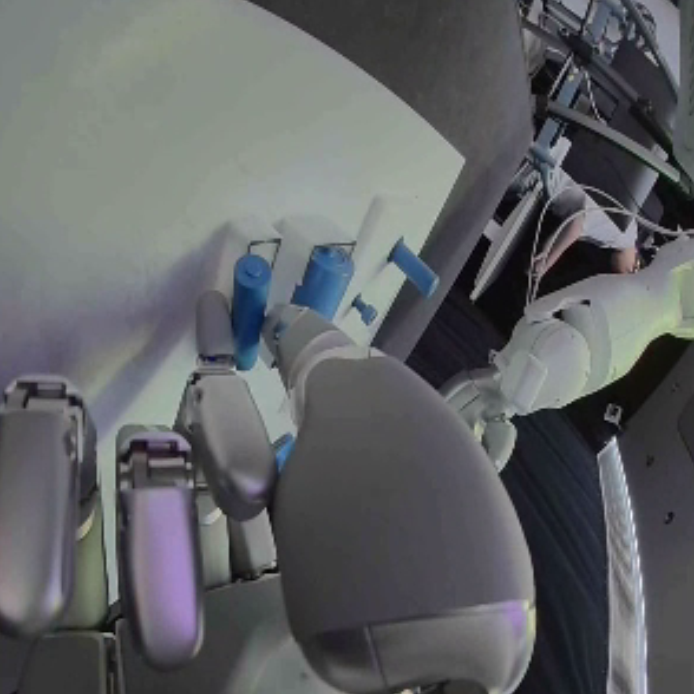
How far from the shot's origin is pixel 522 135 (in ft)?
1.608

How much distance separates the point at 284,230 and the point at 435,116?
5.80 inches

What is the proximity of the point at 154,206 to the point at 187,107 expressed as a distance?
28 millimetres

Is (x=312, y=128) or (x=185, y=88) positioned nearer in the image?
(x=185, y=88)

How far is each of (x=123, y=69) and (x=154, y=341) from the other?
0.086 meters

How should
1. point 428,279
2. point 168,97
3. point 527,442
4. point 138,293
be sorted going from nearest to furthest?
1. point 168,97
2. point 138,293
3. point 428,279
4. point 527,442

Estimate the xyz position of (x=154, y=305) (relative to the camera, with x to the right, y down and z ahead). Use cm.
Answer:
(-7.3, -1.4, 10.7)

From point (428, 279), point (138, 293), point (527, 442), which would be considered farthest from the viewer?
point (527, 442)

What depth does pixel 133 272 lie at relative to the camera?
0.092 metres

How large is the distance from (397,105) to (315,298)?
0.103 metres

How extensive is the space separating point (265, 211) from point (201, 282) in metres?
0.037

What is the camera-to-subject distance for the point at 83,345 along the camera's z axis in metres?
0.087

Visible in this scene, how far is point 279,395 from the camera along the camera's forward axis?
263mm

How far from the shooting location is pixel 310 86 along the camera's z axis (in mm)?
113

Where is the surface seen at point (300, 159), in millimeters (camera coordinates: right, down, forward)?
(-18, -66, 131)

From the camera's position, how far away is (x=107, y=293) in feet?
0.284

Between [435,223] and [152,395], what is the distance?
32.1 centimetres

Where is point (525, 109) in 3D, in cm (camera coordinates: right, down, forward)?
(27.8, -28.5, 40.9)

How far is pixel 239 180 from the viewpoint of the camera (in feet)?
0.365

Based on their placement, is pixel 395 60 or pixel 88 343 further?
pixel 395 60

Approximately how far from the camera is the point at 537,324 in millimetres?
384

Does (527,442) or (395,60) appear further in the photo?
(527,442)

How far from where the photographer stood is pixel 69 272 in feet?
0.232
